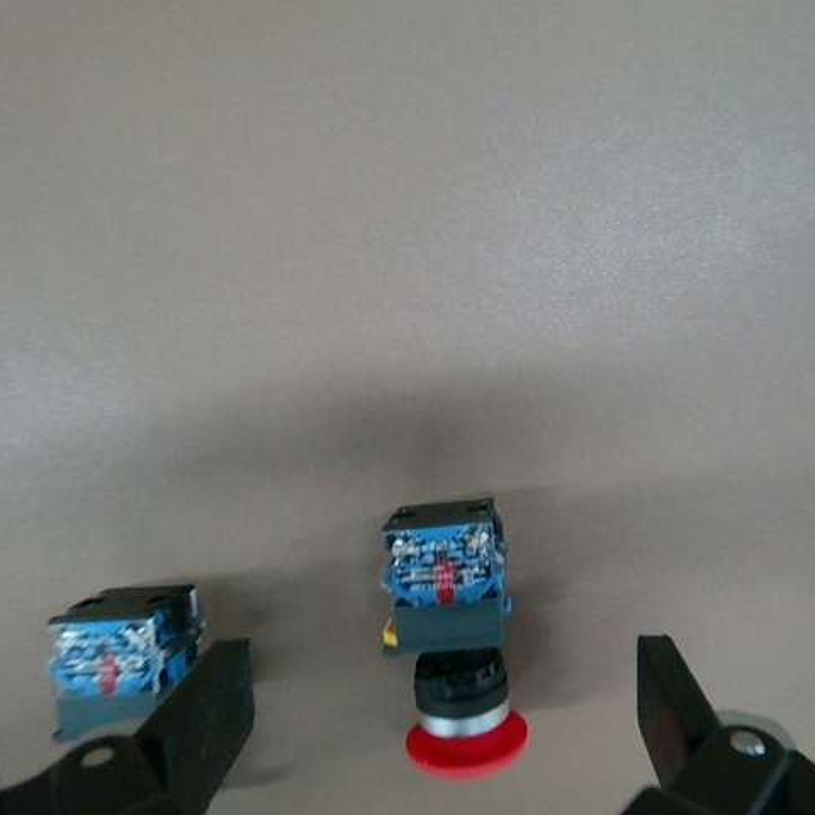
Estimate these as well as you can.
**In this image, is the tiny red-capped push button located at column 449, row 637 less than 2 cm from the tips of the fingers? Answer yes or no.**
No

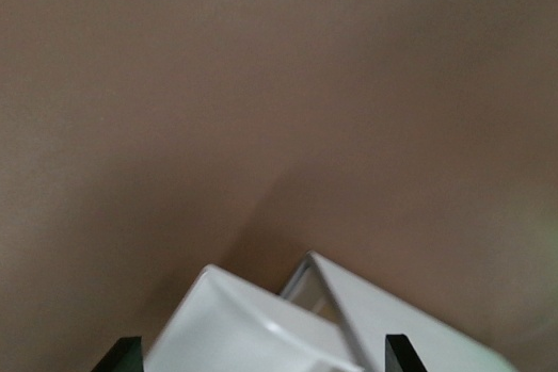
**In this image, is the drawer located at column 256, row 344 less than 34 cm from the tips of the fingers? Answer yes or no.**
Yes

